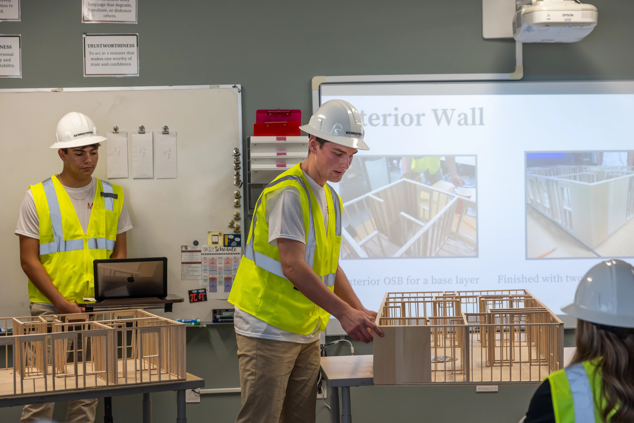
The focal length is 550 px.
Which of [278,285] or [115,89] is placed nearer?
[278,285]

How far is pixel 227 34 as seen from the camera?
130 inches

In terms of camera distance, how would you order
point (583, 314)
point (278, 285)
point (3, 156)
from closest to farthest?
1. point (583, 314)
2. point (278, 285)
3. point (3, 156)

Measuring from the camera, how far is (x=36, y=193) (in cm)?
294

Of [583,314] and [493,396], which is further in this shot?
[493,396]

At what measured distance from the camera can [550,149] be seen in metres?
3.39

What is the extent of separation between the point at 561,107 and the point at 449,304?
62.1 inches

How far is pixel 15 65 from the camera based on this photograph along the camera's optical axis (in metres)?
3.21

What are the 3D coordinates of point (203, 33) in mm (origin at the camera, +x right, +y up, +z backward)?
(-671, 1052, -3282)

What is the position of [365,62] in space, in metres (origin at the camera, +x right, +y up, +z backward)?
(0.29, 0.90, -3.33)

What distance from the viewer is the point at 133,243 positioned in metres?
3.25

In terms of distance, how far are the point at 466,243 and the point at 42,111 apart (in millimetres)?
2625

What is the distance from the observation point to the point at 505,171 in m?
3.39

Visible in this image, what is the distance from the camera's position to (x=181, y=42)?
3271 mm

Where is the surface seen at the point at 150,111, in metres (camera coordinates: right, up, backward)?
(-0.98, 0.58, -3.25)

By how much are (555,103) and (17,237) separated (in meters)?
3.30

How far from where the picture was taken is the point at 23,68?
3.21 m

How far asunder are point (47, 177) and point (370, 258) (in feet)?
6.42

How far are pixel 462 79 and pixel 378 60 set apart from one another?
0.52 m

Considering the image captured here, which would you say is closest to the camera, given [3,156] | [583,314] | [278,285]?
[583,314]

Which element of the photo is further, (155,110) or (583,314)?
(155,110)

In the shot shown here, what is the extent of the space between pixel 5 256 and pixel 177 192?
3.43 feet

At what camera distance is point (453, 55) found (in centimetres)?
336
